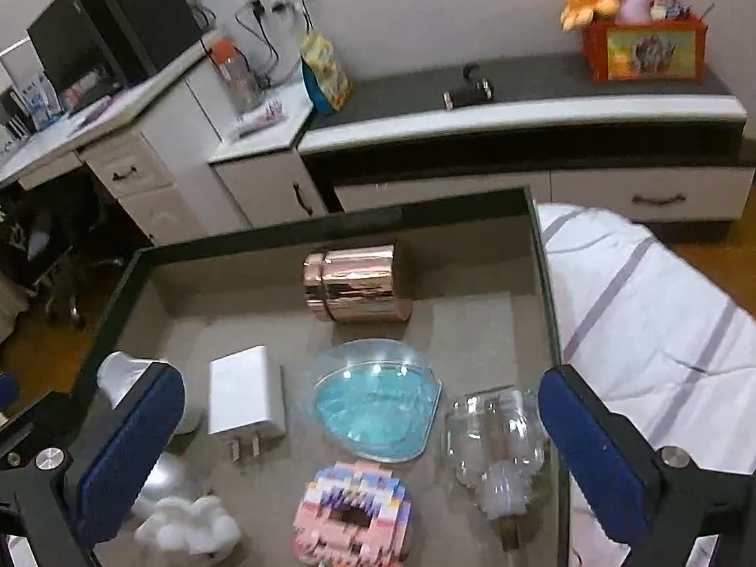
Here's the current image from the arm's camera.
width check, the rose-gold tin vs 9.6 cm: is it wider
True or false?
false

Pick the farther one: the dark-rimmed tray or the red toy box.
Between the dark-rimmed tray and the red toy box, the object deeper in the scene is the red toy box.

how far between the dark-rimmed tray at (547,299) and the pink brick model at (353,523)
The distance separating the dark-rimmed tray and the pink brick model is roughly 12.6 cm.

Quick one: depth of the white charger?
The white charger lies at roughly 21.6 cm from the camera.

